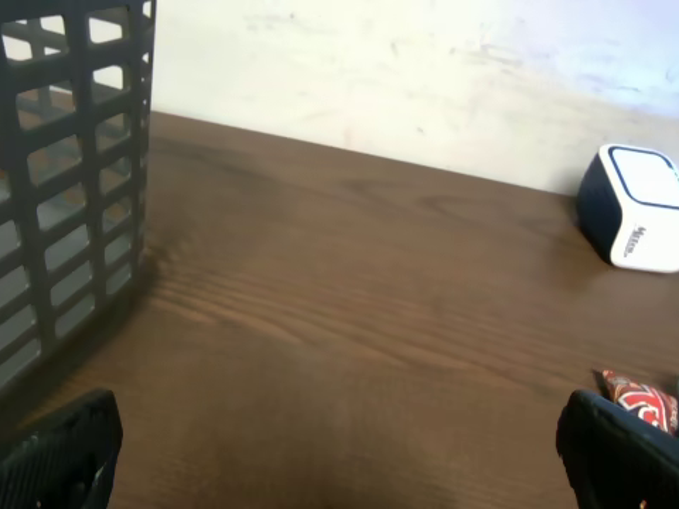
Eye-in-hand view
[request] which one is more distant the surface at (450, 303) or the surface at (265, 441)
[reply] the surface at (450, 303)
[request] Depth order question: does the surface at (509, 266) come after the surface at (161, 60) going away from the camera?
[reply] no
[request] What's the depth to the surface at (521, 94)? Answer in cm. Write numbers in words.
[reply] fifty-three centimetres
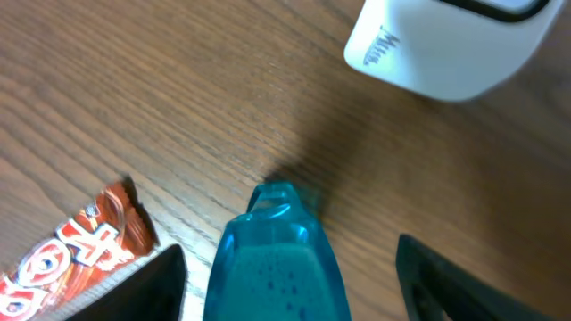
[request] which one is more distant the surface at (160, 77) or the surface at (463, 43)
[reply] the surface at (160, 77)
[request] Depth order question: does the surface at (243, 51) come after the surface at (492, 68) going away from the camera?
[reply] yes
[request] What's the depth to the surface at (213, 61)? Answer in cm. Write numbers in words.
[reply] twenty centimetres
